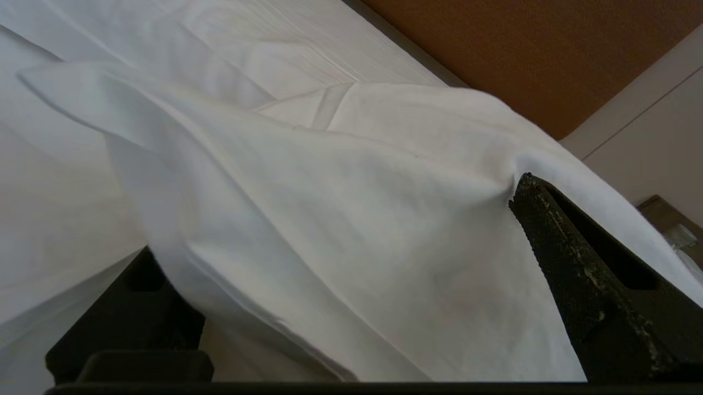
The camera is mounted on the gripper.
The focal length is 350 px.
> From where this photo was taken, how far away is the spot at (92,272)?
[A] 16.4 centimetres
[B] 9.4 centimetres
A
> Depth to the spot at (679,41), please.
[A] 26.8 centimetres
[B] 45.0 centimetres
B
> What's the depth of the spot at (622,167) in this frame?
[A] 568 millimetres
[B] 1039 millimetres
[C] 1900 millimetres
A
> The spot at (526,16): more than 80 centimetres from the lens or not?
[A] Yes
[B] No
B
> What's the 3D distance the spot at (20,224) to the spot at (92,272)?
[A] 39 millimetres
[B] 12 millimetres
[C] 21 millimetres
A
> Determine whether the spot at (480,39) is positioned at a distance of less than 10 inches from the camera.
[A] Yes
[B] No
B
